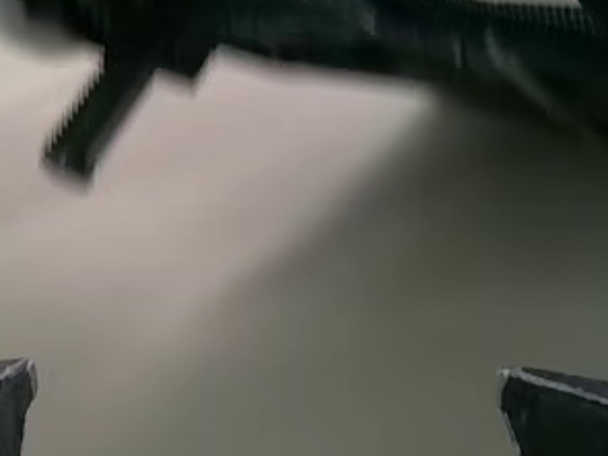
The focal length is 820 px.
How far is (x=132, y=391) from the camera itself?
20.7cm

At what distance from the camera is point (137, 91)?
0.207m

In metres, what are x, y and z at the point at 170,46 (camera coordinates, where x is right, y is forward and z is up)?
(-0.035, 0.212, 0.047)

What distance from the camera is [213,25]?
209mm

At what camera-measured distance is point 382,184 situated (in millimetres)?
240

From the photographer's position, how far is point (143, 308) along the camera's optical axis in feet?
0.742

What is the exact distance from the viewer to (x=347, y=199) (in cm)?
23.9

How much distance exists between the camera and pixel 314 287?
22.2 cm

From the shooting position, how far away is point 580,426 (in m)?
0.087

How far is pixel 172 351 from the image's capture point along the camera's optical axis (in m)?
0.215
